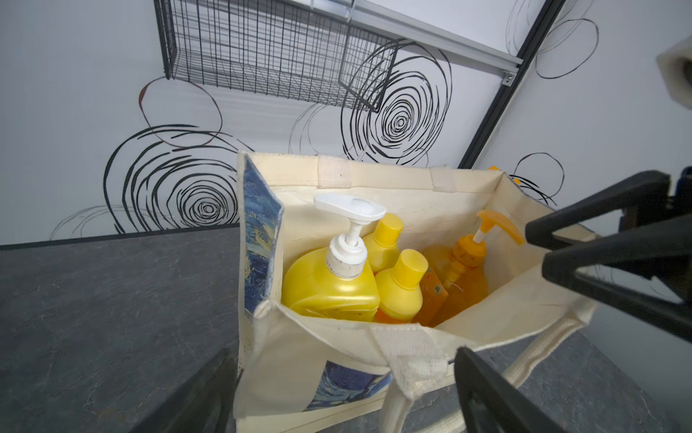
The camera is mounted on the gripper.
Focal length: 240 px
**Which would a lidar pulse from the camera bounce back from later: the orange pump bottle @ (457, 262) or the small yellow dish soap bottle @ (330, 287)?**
The orange pump bottle.

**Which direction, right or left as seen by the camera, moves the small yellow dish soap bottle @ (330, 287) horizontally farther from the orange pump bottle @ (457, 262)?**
Left.

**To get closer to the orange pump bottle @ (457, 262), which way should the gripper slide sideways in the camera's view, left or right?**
Right.

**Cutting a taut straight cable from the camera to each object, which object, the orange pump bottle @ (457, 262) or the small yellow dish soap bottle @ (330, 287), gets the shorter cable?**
The small yellow dish soap bottle.

